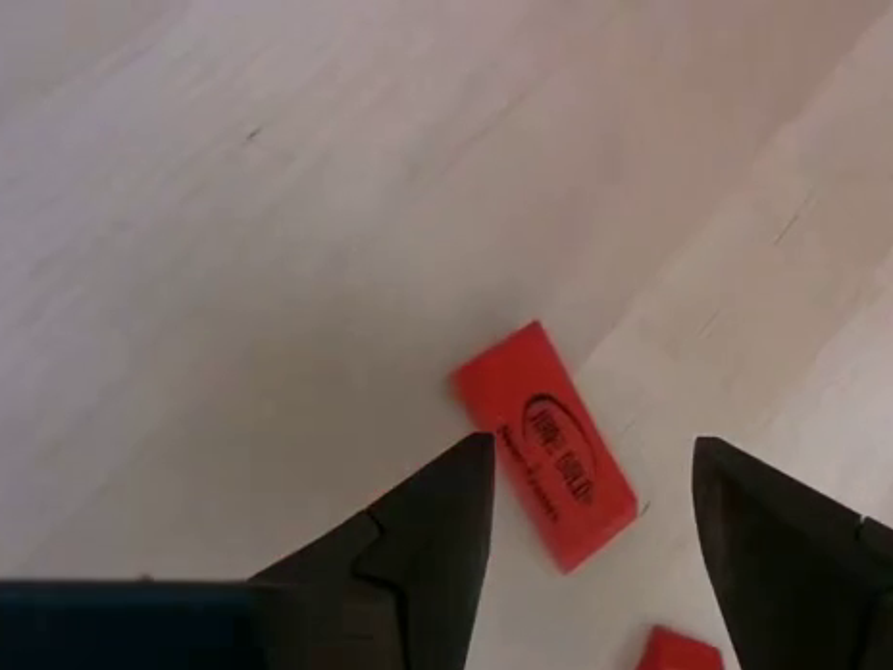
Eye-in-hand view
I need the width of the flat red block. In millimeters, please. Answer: About 19mm
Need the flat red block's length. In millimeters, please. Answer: About 47mm
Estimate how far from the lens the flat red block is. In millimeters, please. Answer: About 119mm
